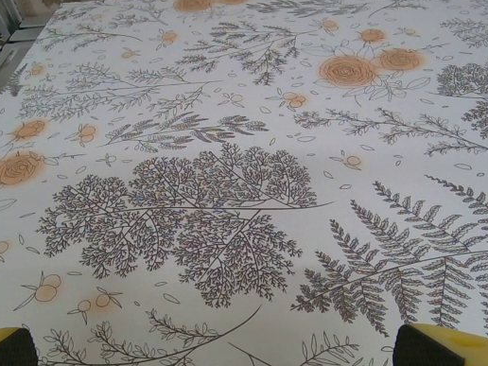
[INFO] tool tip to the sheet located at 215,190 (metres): 0.128
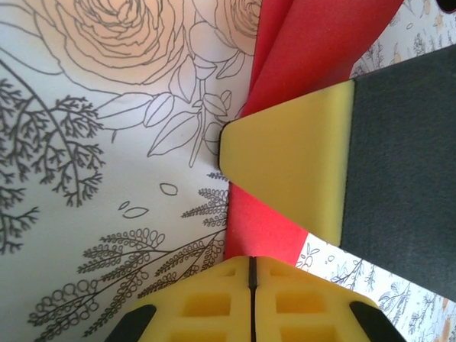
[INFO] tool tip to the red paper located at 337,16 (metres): 0.083
